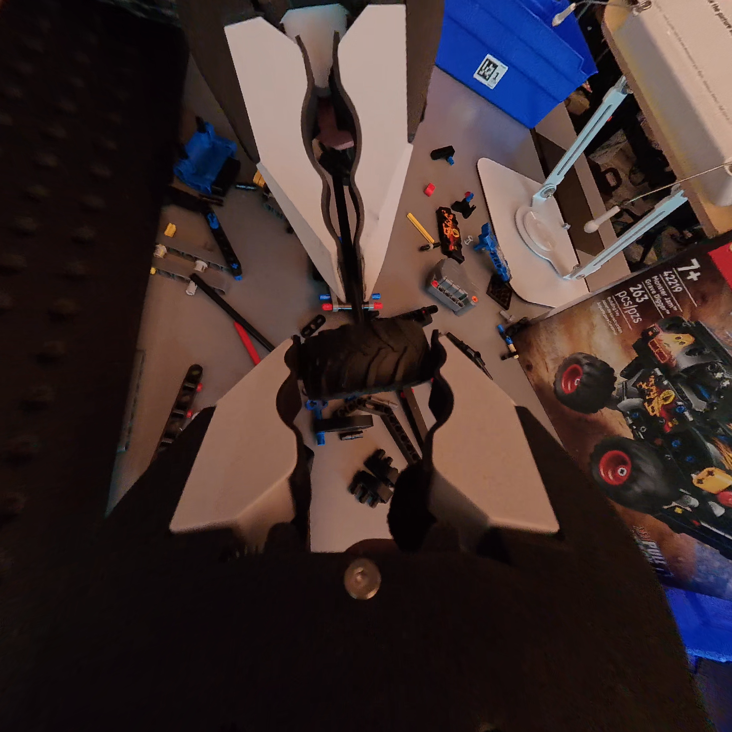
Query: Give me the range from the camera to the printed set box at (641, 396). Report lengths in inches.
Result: It's 9.7 in away.
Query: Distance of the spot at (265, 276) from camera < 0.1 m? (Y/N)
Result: N
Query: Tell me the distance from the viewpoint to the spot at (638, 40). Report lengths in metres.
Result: Roughly 0.280 m from the viewpoint.
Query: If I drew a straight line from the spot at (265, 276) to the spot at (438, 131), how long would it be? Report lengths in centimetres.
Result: Looks like 34.4 cm.
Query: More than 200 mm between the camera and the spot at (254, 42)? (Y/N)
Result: N
